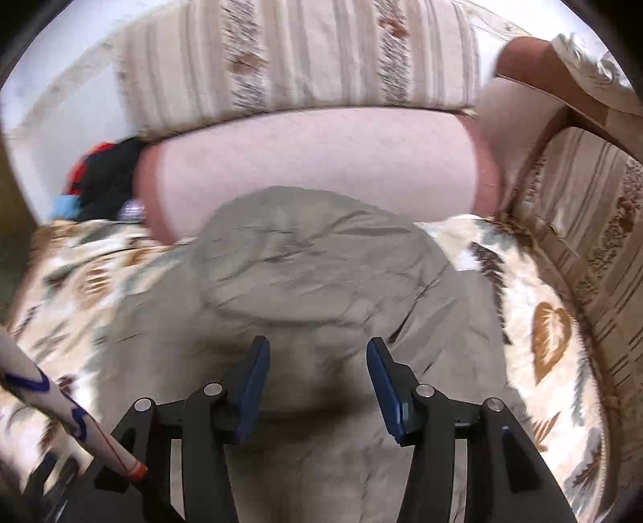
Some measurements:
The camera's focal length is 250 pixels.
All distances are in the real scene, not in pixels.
Can you measure the spot at (153,417) to the spot at (162,192)?
19 inches
Can you measure the spot at (469,385) to the spot at (177,341)?
9 inches
Can you measure the spot at (340,212) to the spot at (287,210)?
2 inches
Give me the depth of the spot at (287,210).
9 inches
Depth to the spot at (340,212), please.
10 inches
Camera distance of the spot at (469,385)?
6 inches
